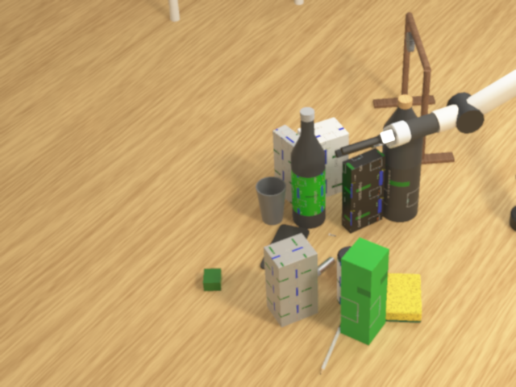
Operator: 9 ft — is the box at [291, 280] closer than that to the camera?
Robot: yes
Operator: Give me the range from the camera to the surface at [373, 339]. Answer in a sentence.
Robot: The camera sees the surface at [373, 339] at a depth of 6.6 ft.
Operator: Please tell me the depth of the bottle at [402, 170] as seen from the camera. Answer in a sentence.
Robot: The distance from the camera to the bottle at [402, 170] is 7.2 ft.
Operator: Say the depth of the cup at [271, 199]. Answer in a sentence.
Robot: The camera depth at the cup at [271, 199] is 7.3 ft.
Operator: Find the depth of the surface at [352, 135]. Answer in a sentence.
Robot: The camera depth at the surface at [352, 135] is 8.3 ft.
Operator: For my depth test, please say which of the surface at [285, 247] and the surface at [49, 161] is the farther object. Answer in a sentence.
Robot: As for the surface at [285, 247] and the surface at [49, 161], the farther away is the surface at [49, 161].
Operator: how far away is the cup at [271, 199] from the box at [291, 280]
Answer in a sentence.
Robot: The distance of the box at [291, 280] from the cup at [271, 199] is about 1.0 ft.
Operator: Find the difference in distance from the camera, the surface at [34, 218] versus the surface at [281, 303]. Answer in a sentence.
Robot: From the viewpoint, the surface at [34, 218] is farther than the surface at [281, 303] by approximately 1.1 ft.
